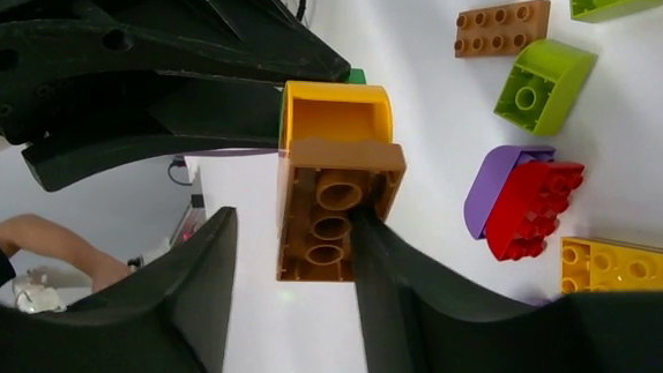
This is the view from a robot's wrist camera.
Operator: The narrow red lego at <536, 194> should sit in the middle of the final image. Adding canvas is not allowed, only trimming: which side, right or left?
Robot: left
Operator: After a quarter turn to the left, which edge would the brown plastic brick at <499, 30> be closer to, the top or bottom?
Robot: top
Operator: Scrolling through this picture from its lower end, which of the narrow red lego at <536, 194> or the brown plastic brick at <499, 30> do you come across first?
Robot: the narrow red lego
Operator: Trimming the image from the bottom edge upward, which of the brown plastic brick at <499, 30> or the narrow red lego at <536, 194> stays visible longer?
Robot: the brown plastic brick
